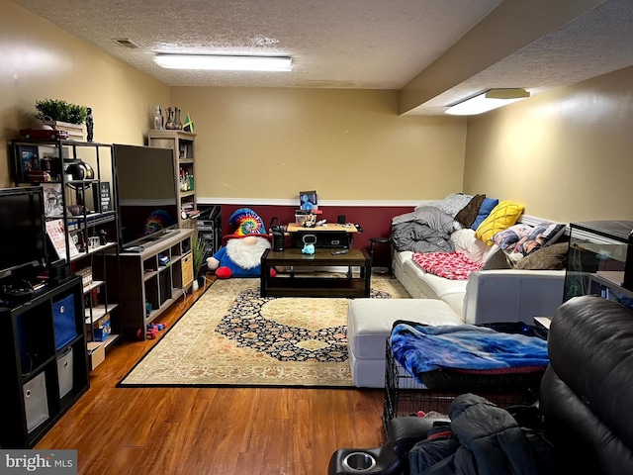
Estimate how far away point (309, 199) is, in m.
6.10
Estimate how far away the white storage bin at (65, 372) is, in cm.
278.1
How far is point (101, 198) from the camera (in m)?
3.59
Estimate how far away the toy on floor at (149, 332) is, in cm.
386.7
